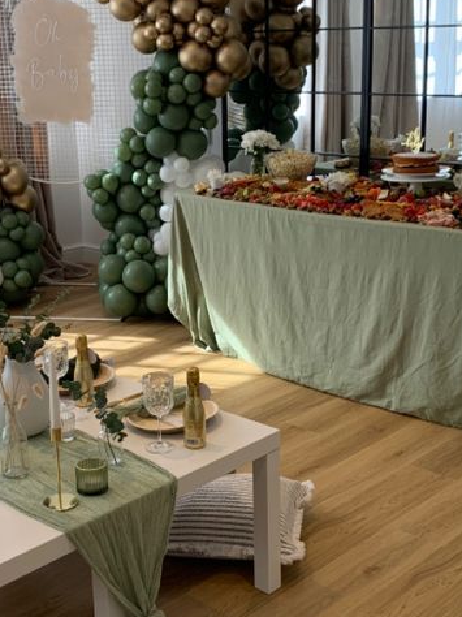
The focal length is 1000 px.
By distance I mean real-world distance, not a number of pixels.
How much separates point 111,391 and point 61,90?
2800 mm

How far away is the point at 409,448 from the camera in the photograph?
12.6 feet

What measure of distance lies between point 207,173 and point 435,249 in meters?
1.64

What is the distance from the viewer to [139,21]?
5.04 meters

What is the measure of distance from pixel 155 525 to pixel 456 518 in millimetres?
1309

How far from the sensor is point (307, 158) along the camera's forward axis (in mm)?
4992

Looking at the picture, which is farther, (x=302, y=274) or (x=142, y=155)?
(x=142, y=155)

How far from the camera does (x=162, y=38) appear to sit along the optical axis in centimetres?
496

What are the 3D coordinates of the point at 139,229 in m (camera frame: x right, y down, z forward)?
(-0.50, -0.43, 5.47)

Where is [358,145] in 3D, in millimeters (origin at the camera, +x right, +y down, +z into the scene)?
(635, -817, 5037)

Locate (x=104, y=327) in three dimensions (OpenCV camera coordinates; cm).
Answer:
(-70, 10, 546)

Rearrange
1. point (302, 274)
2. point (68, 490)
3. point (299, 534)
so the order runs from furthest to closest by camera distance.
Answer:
1. point (302, 274)
2. point (299, 534)
3. point (68, 490)

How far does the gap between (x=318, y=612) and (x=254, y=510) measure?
32cm

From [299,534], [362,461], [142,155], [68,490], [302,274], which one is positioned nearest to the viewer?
[68,490]

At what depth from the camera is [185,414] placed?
2582 millimetres

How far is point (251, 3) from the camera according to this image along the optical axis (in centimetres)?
521

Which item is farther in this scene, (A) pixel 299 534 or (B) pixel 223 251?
(B) pixel 223 251

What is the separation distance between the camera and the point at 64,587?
2.86 metres

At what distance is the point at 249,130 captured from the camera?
212 inches

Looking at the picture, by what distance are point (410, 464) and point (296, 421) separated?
23.0 inches

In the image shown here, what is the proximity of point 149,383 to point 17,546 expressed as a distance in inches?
25.5

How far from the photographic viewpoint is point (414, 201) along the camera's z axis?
427 cm

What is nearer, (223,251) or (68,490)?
(68,490)
